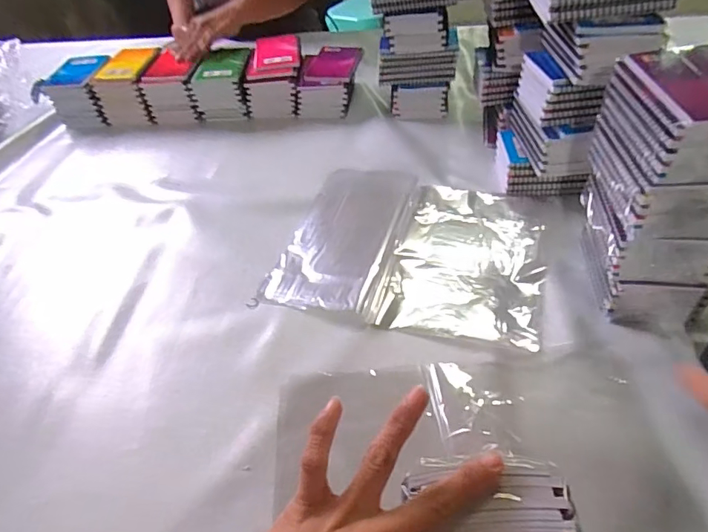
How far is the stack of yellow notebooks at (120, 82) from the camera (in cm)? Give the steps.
Edge pixels: (125, 48), (125, 127)
Physical span ≈ 15.1 cm
Apparent span = 127 - 48 = 79 px
Focal length ≈ 480 px
Distance from the camera = focal length * physical span / apparent span = 480 * 15.1 / 79 = 91.7 cm
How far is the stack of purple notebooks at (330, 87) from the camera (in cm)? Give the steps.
Edge pixels: (330, 46), (330, 119)
Physical span ≈ 13.5 cm
Apparent span = 119 - 46 = 73 px
Distance from the camera = focal length * physical span / apparent span = 480 * 13.5 / 73 = 88.8 cm
